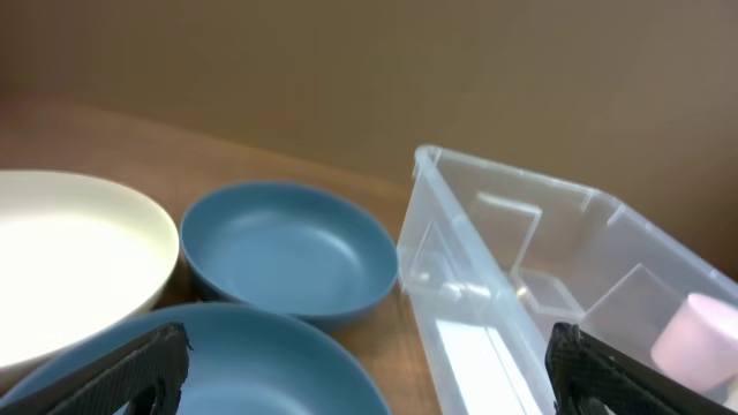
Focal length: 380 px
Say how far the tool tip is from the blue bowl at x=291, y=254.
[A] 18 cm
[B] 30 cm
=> B
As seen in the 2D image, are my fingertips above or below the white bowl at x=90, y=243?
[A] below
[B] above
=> A
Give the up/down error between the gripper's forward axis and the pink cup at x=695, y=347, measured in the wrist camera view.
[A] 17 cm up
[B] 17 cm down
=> B
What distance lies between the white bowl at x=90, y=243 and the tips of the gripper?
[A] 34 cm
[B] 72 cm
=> A
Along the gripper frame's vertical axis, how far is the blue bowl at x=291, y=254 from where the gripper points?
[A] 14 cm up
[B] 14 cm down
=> B
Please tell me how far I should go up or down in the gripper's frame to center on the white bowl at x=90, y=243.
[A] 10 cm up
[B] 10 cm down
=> B
